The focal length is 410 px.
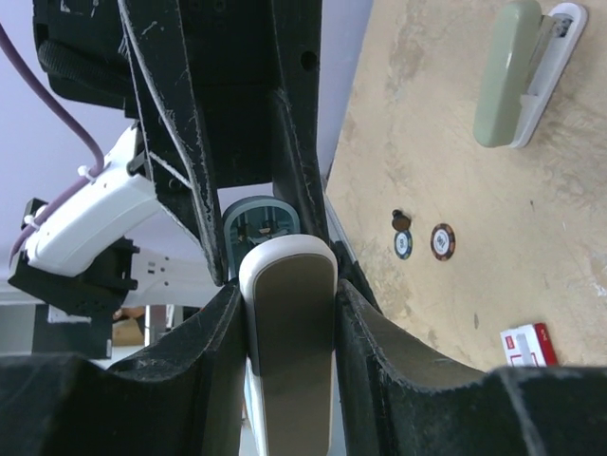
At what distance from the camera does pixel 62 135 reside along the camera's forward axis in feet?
2.259

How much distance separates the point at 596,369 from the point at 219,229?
136 mm

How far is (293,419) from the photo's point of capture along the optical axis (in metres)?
0.142

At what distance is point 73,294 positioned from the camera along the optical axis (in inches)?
16.79

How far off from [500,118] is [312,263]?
260 mm

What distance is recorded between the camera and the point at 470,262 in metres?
0.401

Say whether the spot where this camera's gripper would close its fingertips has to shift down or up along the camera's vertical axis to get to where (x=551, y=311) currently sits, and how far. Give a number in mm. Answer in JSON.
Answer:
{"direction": "down", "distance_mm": 35}

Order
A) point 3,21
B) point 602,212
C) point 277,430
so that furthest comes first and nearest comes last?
1. point 3,21
2. point 602,212
3. point 277,430

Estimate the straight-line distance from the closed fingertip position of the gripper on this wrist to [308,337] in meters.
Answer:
0.020

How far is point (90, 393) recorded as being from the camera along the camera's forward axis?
0.127 ft

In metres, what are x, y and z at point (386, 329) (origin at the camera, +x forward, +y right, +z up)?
(0.094, 0.019, -0.023)

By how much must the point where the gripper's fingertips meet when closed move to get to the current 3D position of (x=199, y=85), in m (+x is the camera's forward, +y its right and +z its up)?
(0.006, -0.034, 0.081)

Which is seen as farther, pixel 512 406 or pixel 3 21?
pixel 3 21

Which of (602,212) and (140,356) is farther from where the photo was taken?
(602,212)

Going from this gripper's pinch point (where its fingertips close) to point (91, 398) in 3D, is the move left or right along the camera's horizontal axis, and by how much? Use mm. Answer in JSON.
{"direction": "left", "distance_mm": 16}

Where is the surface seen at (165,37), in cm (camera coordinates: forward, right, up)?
(13.9, -4.7, 6.5)

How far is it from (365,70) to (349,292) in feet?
1.889

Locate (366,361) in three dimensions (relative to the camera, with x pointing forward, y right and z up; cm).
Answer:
(8.5, 1.3, -2.7)

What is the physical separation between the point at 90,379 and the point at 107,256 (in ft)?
1.544

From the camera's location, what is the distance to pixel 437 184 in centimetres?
45.5

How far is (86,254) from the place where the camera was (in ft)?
1.284

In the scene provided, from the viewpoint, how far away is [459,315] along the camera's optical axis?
16.43 inches

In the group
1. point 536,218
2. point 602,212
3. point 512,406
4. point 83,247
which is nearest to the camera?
point 512,406

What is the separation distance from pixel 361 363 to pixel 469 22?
0.417 metres

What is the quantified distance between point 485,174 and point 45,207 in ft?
1.371

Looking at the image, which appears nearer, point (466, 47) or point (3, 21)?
point (466, 47)

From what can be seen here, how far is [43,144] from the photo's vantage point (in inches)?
27.16
